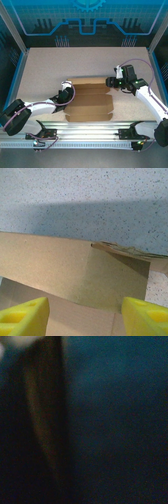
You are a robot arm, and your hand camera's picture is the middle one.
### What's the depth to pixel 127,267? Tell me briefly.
Pixel 127,267 lies at roughly 113 millimeters from the camera.

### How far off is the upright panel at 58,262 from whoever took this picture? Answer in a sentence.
The scene depth at the upright panel at 58,262 is 126 millimeters.

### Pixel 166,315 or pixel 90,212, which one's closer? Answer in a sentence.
Between pixel 166,315 and pixel 90,212, the nearer to the camera turns out to be pixel 166,315.

